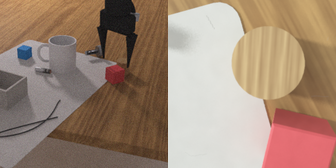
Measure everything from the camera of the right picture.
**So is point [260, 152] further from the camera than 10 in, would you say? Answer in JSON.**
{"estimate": false}

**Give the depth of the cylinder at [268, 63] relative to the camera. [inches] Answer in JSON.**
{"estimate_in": 5.0}

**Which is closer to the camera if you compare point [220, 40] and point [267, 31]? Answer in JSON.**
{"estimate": "point [267, 31]"}

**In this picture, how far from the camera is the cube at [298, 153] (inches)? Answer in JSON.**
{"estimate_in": 5.2}

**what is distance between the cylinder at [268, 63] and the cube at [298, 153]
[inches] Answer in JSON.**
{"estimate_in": 2.2}

